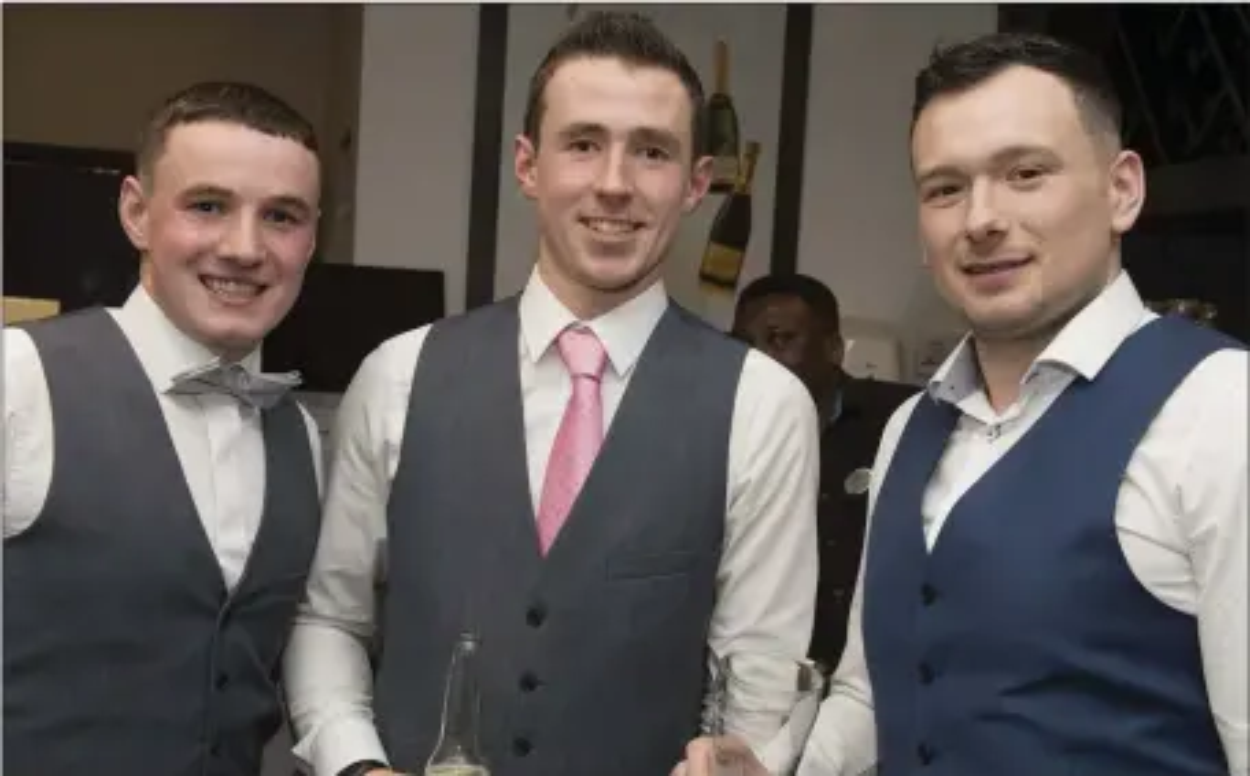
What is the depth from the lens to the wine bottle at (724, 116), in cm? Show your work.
Edges: (722, 40), (722, 191)
Real size parallel to the image plane ≈ 35.1 cm
Size in pixels = 191 - 40 = 151 px
Focal length ≈ 1530 px
Depth = focal length · real size / size in pixels = 1530 · 35.1 / 151 = 355.6 cm
